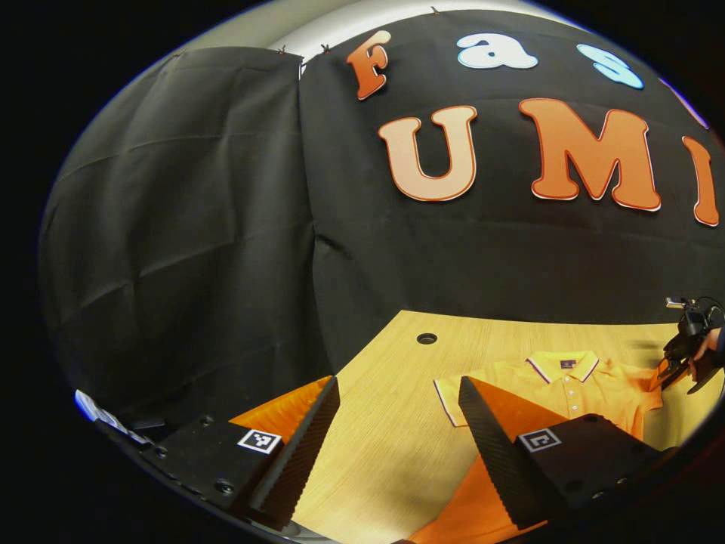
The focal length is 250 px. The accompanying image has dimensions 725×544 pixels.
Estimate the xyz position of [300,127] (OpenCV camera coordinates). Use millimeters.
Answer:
(-281, -677, 818)

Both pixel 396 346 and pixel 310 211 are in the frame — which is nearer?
pixel 396 346

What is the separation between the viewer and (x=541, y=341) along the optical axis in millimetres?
477

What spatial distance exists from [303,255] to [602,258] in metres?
0.911

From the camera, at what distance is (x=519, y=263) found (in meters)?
0.548

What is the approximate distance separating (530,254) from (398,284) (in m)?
0.450

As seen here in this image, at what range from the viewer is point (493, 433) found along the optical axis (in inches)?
2.88

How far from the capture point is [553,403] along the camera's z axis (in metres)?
0.272

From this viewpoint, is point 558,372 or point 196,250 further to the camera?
point 196,250

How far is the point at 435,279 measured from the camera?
735 mm

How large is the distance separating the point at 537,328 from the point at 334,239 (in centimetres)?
72.8

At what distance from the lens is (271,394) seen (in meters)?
0.702

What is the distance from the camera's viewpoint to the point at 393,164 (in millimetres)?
675

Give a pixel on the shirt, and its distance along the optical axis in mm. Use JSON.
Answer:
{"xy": [578, 381], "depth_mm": 289}

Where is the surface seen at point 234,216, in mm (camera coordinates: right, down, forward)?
(-406, -194, 665)

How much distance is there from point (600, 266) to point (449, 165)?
516 millimetres

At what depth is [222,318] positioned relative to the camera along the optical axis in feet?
2.096

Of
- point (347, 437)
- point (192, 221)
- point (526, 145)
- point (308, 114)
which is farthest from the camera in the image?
point (308, 114)
